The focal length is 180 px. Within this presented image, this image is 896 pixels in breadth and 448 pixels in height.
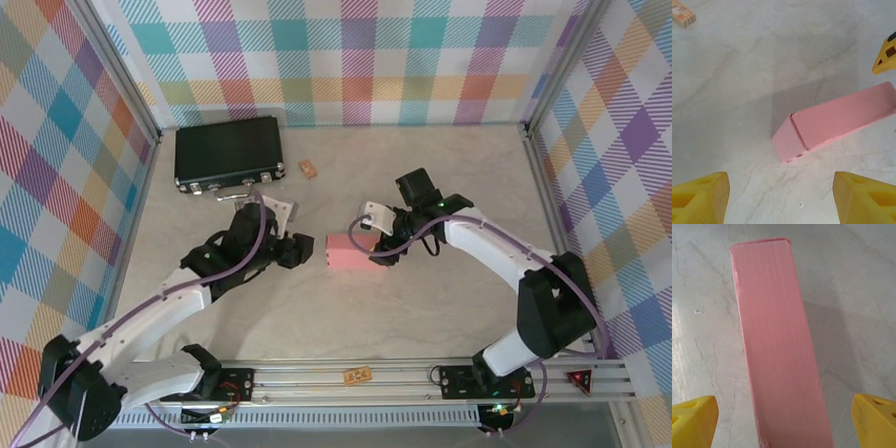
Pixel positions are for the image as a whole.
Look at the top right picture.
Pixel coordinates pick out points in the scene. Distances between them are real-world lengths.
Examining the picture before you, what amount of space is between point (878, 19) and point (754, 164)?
0.466 meters

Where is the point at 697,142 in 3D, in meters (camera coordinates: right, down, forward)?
(-0.120, 0.043, 0.251)

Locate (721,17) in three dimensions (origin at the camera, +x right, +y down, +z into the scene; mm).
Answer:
(-119, -179, 345)

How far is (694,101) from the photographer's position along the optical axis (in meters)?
0.271

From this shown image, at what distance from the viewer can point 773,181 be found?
0.842 feet

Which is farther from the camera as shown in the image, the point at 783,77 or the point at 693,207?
the point at 783,77

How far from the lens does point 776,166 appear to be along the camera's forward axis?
0.265 m

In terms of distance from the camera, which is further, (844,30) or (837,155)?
(844,30)

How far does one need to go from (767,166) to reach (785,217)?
0.232 feet

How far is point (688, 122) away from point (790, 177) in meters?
0.167

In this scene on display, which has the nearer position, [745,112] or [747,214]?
[747,214]

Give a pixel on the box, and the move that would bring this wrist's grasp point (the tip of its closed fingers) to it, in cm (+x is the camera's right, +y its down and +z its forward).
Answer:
(838,119), offset (6.0, -2.8, 10.7)

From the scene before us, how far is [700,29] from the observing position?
32.2 centimetres

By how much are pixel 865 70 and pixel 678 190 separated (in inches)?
15.58

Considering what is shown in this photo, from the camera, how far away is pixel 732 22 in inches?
13.66

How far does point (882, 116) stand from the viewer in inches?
8.44

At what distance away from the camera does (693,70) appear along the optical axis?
289 millimetres

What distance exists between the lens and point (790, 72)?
33.5cm
